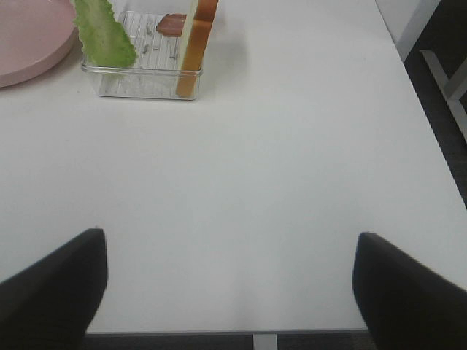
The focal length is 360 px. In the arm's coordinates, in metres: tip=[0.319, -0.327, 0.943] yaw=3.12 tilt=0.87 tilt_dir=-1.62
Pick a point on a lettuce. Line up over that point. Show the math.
Lettuce: pixel (106, 32)
Going straight down, the gripper lands at: (220, 323)
Offset right in the image ~ -0.144 m
Offset up in the image ~ 0.333 m
Image right, in the arm's axes = (cos(yaw), sin(yaw)) = (cos(3.12), sin(3.12)) = (-1.000, 0.022)
Image up, in the arm's axes = (-sin(yaw), cos(yaw)) = (-0.022, -1.000)
Move = offset right * image right + offset up * image up = -0.144 * (-1.000, 0.022) + 0.333 * (-0.022, -1.000) = (0.137, -0.336) m
New position = tip + move = (0.319, -0.327) + (0.137, -0.336) = (0.456, -0.663) m
Length of the move = sqrt(0.137**2 + (-0.336)**2) = 0.363 m
Lined up already (within 0.02 m)? 0.363 >= 0.02, so no
